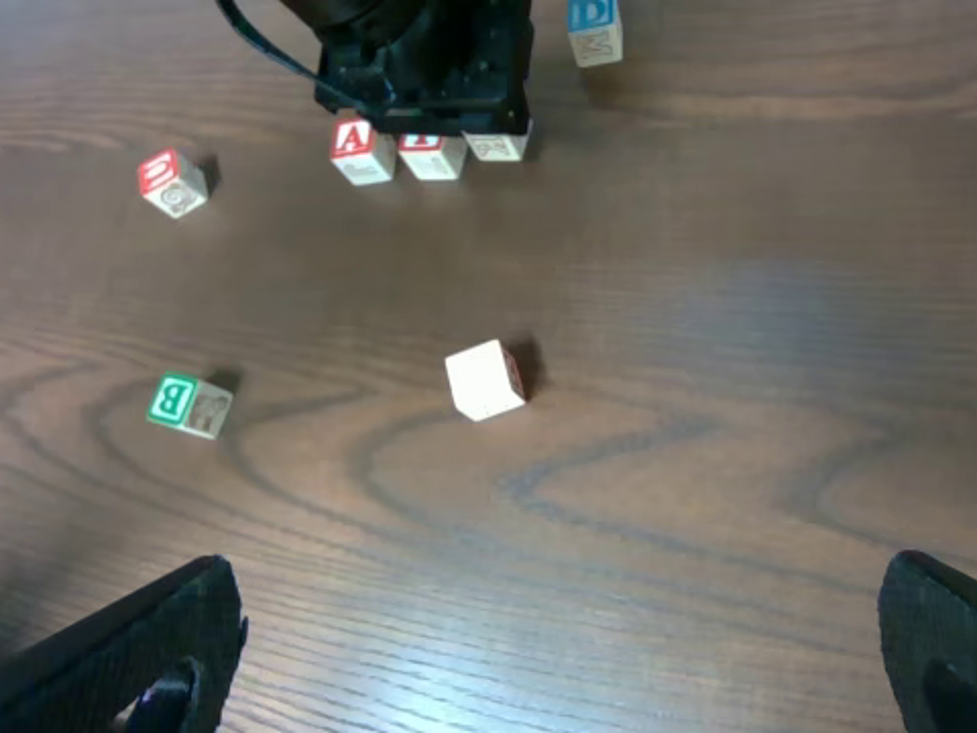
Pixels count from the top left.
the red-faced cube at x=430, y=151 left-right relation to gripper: Left.
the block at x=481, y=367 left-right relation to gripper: Left.
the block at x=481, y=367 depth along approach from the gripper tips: 23.8 cm.
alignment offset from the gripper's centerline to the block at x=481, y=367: Left by 3.7 cm; down by 7.3 cm.
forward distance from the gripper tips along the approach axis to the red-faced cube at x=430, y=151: 34.6 cm.
